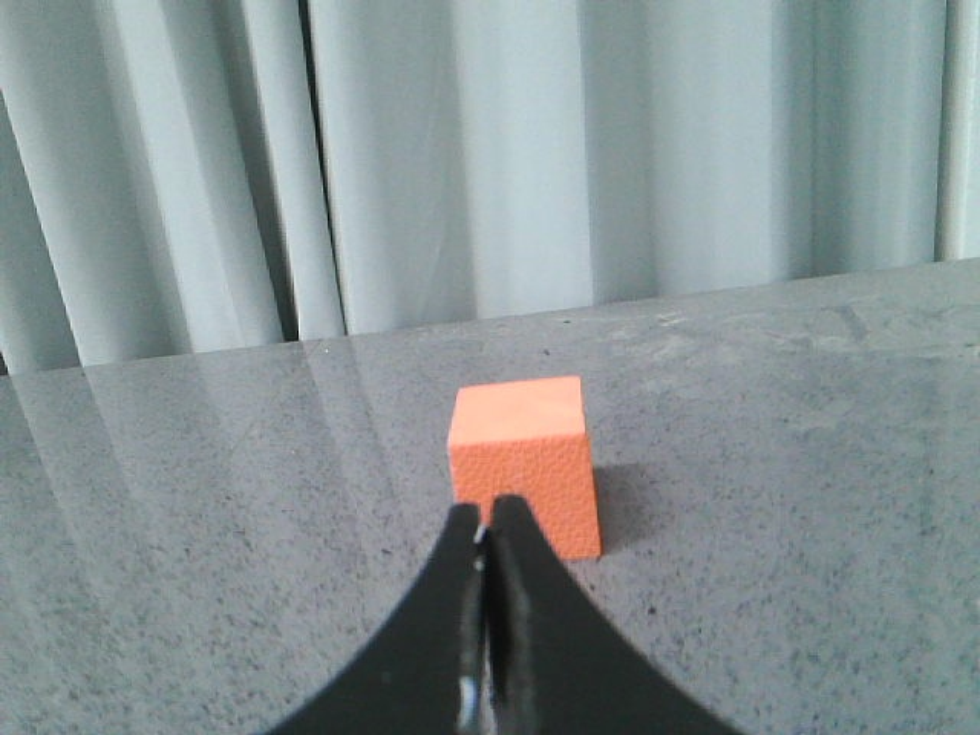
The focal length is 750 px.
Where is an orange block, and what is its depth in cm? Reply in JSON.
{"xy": [518, 440], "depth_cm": 30.7}
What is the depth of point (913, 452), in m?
0.371
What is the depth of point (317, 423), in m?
0.510
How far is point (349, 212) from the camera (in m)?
0.654
